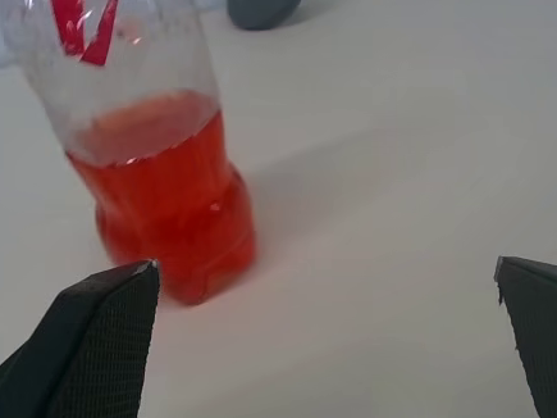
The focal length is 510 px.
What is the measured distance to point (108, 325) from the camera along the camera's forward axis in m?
0.07

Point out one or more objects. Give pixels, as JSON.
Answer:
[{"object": "bottle", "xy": [145, 141]}]

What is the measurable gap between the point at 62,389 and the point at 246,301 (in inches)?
6.28

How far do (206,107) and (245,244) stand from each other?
0.06m

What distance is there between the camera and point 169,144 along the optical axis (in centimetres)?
17.2

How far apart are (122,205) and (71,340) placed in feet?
0.40

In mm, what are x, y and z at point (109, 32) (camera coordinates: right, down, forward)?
(-49, -51, 149)

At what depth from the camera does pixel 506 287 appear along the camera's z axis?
10.1 cm

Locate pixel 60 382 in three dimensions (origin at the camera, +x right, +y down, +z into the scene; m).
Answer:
(-0.027, 0.021, 0.061)

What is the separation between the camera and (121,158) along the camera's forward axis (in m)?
0.17

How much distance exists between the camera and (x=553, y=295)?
3.21 inches

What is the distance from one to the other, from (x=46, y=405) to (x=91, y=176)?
0.426 feet

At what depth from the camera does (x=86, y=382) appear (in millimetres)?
67

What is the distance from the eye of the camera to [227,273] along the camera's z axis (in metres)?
0.21

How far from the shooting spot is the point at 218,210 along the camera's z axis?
0.656 feet
